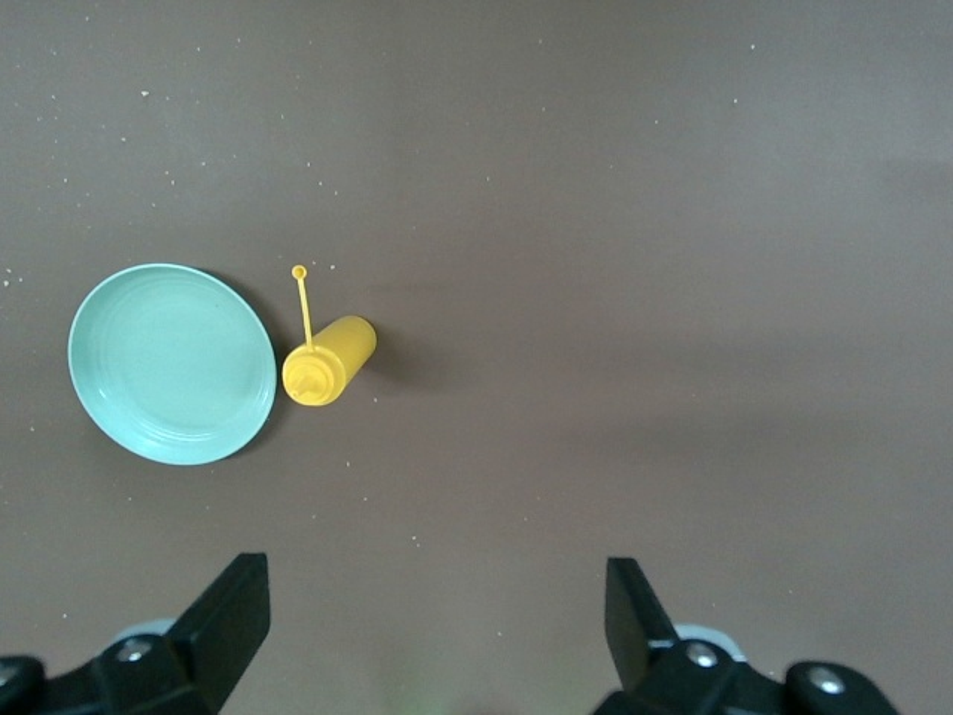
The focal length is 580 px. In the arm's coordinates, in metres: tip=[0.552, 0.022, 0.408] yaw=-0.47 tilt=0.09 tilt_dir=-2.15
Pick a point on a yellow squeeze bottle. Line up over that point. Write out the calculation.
Yellow squeeze bottle: pixel (319, 368)
Going straight down, the gripper lands at: (468, 336)
Offset right in the image ≈ -0.106 m
Offset up in the image ≈ 0.003 m
Image right, in the arm's axes = (cos(yaw), sin(yaw)) = (cos(-0.47), sin(-0.47)) = (0.892, -0.453)
Image up, in the arm's axes = (-sin(yaw), cos(yaw)) = (0.453, 0.892)
Move = offset right × image right + offset up × image up = -0.106 × (0.892, -0.453) + 0.003 × (0.453, 0.892) = (-0.093, 0.051) m
Goal = tip + move = (0.552, 0.022) + (-0.093, 0.051) = (0.459, 0.073) m
Distance to move = √((-0.093)² + 0.051²) = 0.106 m
Lined up to begin with (within 0.02 m)? 0.106 ≥ 0.02, so no
